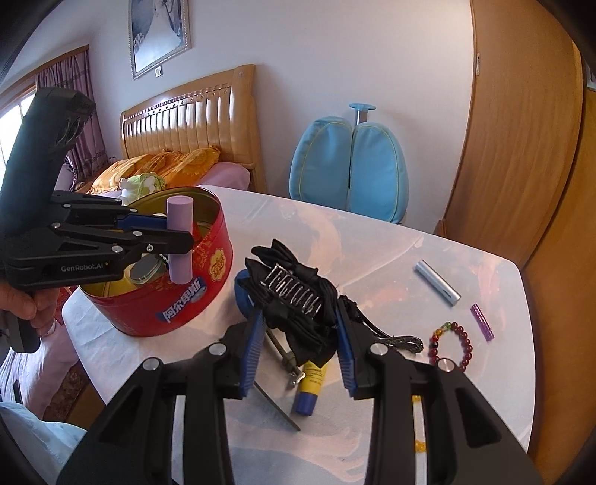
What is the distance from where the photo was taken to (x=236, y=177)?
112.3cm

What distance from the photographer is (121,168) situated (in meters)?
1.364

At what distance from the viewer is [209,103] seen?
108.0cm

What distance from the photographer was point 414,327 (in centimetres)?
24.3

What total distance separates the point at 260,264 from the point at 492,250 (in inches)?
23.63

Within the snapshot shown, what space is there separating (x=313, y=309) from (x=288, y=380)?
149 mm

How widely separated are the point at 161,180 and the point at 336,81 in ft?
3.236

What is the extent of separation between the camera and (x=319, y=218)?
416 millimetres

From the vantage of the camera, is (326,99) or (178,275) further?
(326,99)

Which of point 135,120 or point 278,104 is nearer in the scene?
point 278,104

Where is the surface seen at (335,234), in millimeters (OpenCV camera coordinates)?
(59, -23, 379)

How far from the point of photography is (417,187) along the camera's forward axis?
1017 mm

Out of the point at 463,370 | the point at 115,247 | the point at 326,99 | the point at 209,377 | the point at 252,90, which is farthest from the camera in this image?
the point at 252,90

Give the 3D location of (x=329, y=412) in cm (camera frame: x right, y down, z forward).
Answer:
(2.8, 16.0, 18.0)

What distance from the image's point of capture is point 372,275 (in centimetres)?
31.0

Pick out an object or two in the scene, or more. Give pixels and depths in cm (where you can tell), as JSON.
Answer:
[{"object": "blue cap", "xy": [305, 404], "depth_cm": 17.6}, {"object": "tin", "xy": [209, 269], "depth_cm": 26.9}, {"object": "red bead bracelet", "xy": [453, 345]}, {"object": "silver tube", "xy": [438, 284], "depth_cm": 27.4}, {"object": "purple stick", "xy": [482, 323], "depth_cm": 22.1}, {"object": "black bow hair clip", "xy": [294, 295], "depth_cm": 11.1}]

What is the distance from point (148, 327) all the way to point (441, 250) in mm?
454

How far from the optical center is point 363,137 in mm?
689
